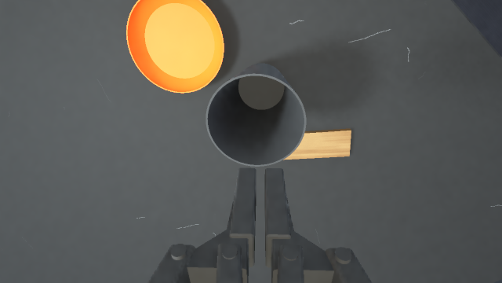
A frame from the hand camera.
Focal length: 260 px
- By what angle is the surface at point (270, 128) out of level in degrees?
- 83°
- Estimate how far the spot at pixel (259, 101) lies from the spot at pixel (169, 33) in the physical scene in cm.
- 11 cm
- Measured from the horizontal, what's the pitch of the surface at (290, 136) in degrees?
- 83°
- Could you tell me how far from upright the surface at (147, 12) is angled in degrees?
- 47°
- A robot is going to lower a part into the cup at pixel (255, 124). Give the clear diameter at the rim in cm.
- 7 cm
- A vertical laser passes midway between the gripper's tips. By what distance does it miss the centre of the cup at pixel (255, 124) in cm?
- 1 cm
